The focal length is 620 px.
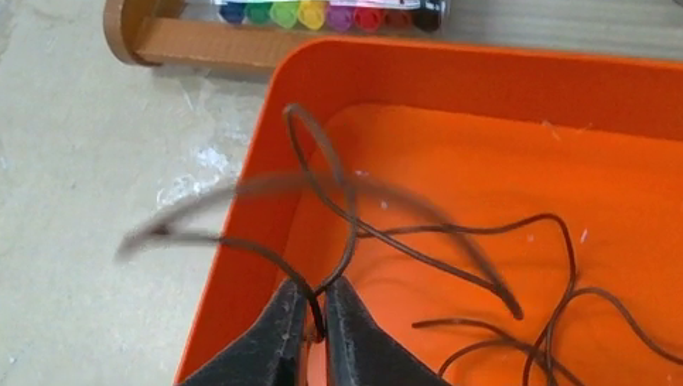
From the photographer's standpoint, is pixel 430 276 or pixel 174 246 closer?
pixel 430 276

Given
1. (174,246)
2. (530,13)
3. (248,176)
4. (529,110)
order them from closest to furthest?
1. (248,176)
2. (529,110)
3. (530,13)
4. (174,246)

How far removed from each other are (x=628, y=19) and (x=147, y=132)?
22.4 cm

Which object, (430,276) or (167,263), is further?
(167,263)

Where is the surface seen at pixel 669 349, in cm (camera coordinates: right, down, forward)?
(11.3, 5.4, 21.2)

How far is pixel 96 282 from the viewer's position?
0.953 feet

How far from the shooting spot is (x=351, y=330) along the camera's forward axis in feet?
0.343

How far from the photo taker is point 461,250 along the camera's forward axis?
24.4 centimetres

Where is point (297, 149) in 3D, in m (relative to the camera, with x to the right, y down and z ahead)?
(-0.018, -0.018, 0.255)

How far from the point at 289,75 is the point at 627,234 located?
0.138 metres

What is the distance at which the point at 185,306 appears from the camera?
0.897 feet

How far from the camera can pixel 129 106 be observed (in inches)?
12.56

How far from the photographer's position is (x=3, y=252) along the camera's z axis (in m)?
0.313

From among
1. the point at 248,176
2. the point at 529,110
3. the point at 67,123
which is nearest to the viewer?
the point at 248,176

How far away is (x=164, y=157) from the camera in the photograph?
0.992 feet

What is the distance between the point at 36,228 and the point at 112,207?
4.7cm

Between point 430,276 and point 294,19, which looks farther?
point 294,19

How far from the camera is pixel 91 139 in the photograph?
1.048 ft

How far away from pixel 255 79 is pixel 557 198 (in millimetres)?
151

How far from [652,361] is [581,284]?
0.035 m

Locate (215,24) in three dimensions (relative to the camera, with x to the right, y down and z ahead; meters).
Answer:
(-0.059, -0.078, 0.287)

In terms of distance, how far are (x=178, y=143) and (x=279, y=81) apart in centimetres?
9.6

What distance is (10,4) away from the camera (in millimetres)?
371
